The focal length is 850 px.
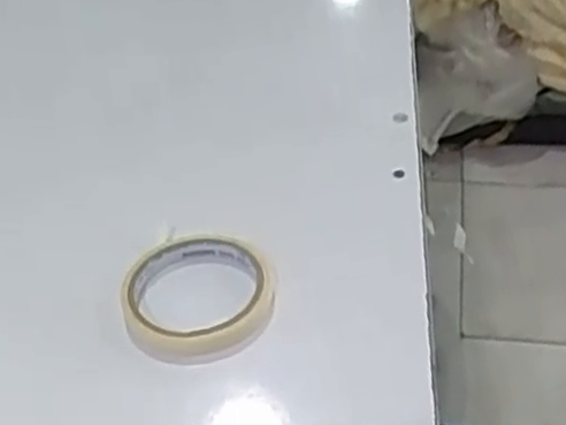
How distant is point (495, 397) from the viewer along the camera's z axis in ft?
4.540

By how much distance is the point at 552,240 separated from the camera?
1661 millimetres

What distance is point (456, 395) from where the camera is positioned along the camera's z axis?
1.375 meters

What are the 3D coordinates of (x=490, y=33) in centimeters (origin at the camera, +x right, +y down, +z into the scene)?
(42.6, -36.5, 174.6)

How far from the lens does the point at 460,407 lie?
4.508 feet

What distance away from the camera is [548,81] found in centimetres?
167.9

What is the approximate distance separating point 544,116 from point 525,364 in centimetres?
56.8

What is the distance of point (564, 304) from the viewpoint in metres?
1.616

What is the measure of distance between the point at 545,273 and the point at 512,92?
36.5 cm

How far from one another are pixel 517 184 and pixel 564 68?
0.243 metres

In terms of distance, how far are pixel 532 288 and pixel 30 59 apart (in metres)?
0.996

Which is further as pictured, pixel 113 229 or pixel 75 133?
pixel 113 229

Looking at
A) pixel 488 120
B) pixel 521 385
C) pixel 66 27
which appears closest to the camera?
pixel 66 27

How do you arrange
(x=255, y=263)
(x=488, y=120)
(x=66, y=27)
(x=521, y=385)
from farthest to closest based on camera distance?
(x=488, y=120)
(x=521, y=385)
(x=66, y=27)
(x=255, y=263)

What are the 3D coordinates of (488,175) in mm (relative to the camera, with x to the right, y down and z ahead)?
(417, -75, 1722)

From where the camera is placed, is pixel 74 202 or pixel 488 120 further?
pixel 488 120

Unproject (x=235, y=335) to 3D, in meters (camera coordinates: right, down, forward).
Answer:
(-0.029, 0.074, 0.507)

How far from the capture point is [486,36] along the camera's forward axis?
5.760 ft

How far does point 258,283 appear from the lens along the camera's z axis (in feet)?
1.775

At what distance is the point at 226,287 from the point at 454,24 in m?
1.392

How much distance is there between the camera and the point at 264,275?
537 millimetres

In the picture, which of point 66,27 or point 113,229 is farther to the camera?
point 113,229

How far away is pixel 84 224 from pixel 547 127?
3.108ft
